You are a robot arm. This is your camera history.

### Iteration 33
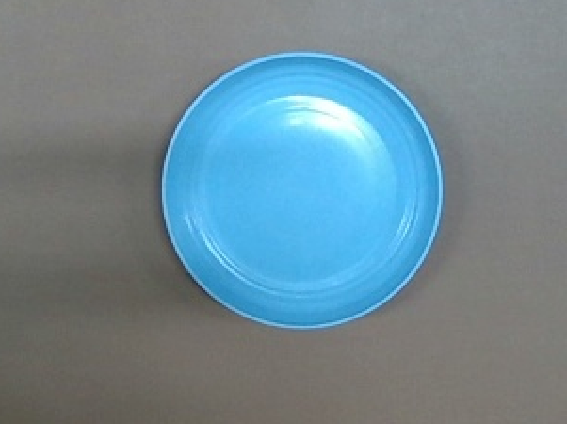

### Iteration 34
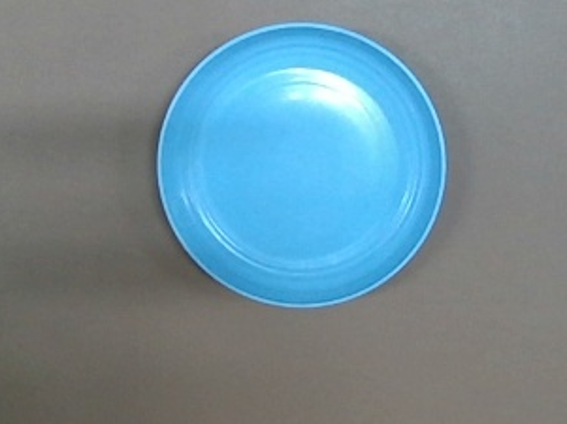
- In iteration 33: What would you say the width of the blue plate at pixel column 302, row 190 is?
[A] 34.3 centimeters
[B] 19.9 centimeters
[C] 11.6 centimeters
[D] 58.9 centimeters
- B
